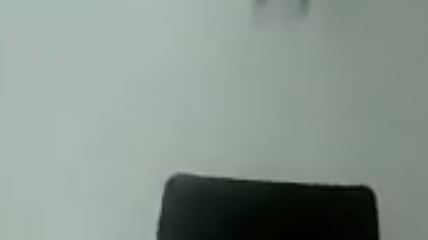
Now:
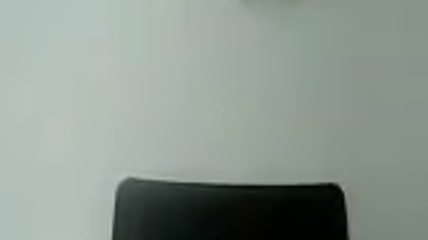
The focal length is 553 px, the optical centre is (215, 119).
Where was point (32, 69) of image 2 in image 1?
[61, 81]
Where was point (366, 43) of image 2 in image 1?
[381, 65]
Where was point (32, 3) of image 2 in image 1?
[63, 22]
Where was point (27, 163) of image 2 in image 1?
[52, 166]
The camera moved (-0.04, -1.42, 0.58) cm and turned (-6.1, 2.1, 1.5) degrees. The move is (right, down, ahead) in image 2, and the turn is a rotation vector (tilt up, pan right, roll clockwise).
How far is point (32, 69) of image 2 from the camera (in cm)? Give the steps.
In image 1: (61, 81)
Lens distortion: too large to triangulate
Depth ≈ 16.8 cm
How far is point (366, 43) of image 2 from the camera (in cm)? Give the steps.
In image 1: (381, 65)
Lens distortion: too large to triangulate
Depth ≈ 17.6 cm
